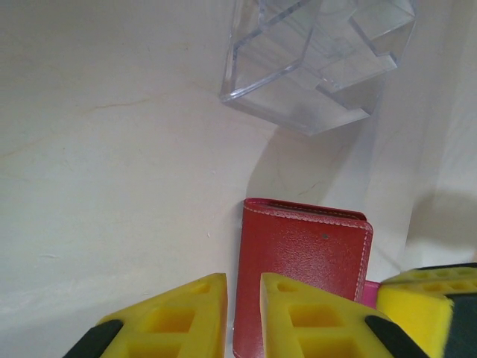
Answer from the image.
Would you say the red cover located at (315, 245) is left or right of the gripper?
right
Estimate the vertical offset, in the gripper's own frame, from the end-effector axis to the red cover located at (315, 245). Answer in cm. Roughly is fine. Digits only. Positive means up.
-3
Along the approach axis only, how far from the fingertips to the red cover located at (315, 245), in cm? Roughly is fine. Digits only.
6
